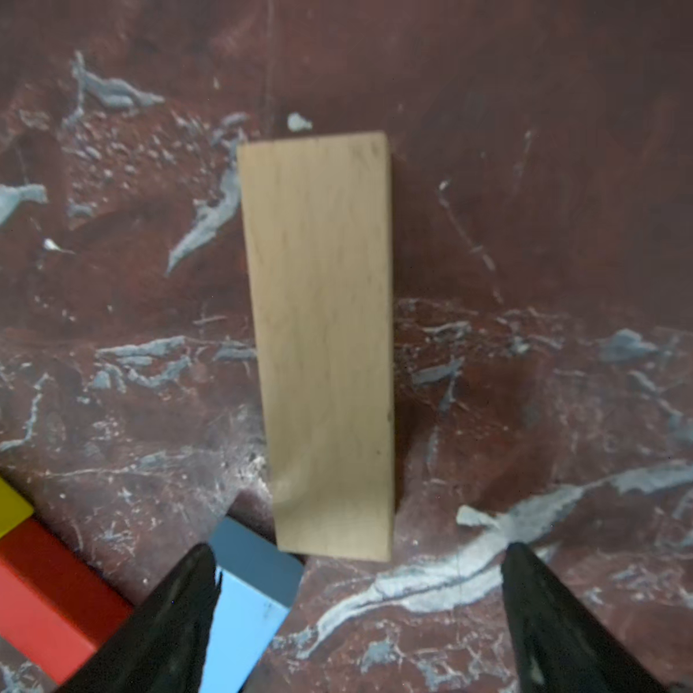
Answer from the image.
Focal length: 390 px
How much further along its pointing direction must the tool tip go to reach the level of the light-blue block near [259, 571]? 0.3 in more.
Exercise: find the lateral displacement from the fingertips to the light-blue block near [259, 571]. 1.1 in left or so.
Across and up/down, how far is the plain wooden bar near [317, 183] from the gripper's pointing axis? Move 0.3 in left and 3.1 in up.
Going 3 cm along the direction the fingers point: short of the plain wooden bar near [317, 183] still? no
